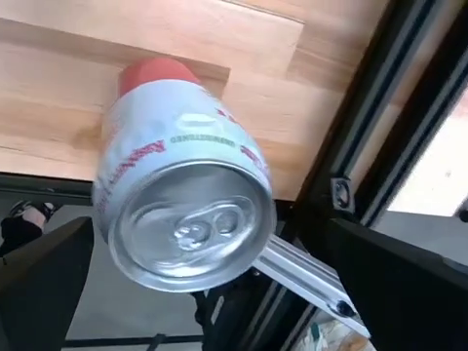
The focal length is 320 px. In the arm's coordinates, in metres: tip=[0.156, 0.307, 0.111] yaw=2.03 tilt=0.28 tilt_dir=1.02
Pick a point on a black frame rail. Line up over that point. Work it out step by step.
Black frame rail: pixel (404, 141)
Where the gripper would land: (217, 223)
Offset right in the picture ~ 0.175 m
Offset up in the picture ~ -0.038 m (measured in the arm's xy plane; from this camera angle, the point appears above the landing spot)
Picture right, in the arm's axes = (cos(yaw), sin(yaw)) = (cos(2.03), sin(2.03)) = (-0.443, 0.896)
Picture up, in the arm's axes = (-sin(yaw), cos(yaw)) = (-0.896, -0.443)
Move = offset right * picture right + offset up * picture up = 0.175 * (-0.443, 0.896) + (-0.038) * (-0.896, -0.443) = (-0.043, 0.174) m
Target = tip + move = (0.156, 0.307) + (-0.043, 0.174) = (0.113, 0.481) m
Length of the move = sqrt((-0.043)**2 + 0.174**2) = 0.179 m
Lined up to begin with (within 0.02 m)? 0.179 >= 0.02, so no
